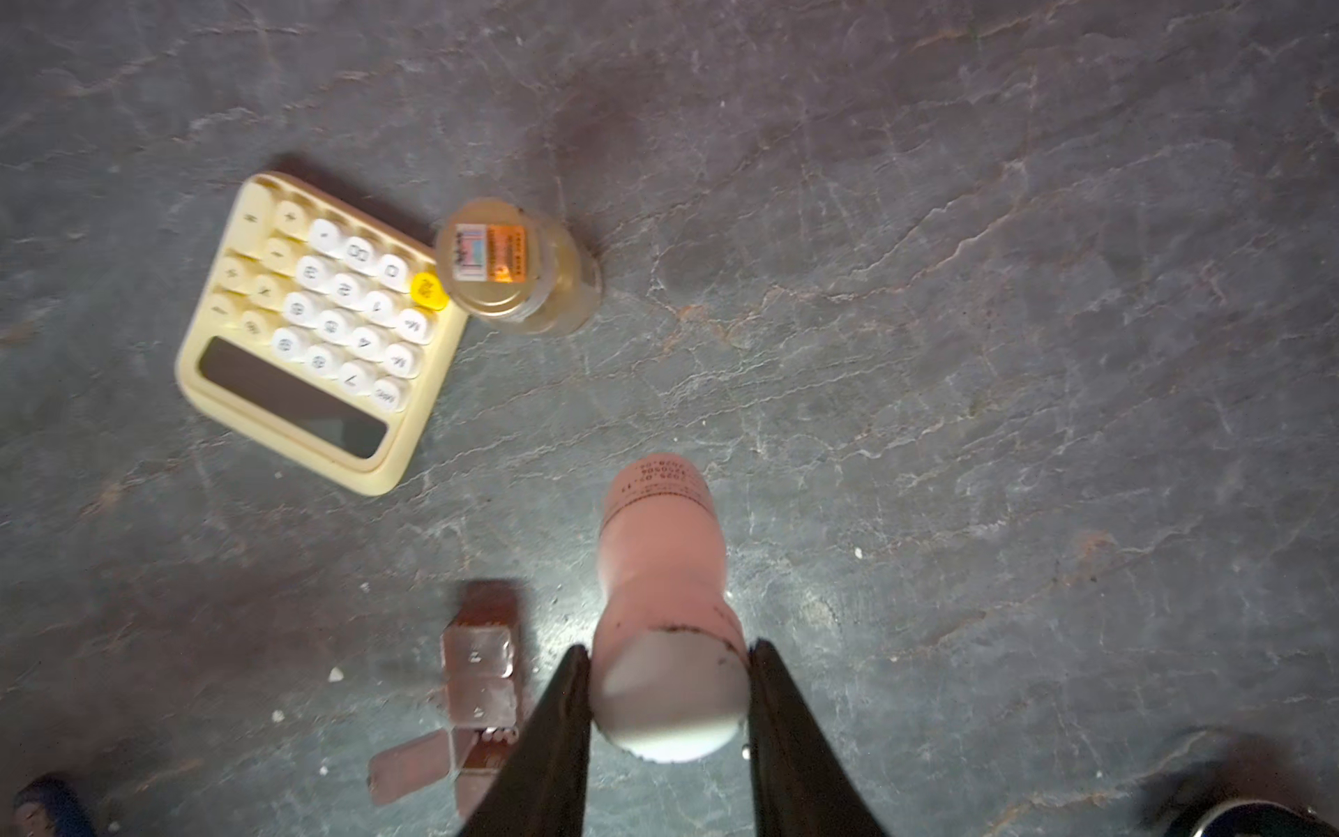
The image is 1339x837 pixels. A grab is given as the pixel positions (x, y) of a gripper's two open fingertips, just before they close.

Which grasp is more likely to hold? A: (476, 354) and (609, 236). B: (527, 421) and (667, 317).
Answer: A

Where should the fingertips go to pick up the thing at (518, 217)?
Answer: [[501, 353], [554, 193]]

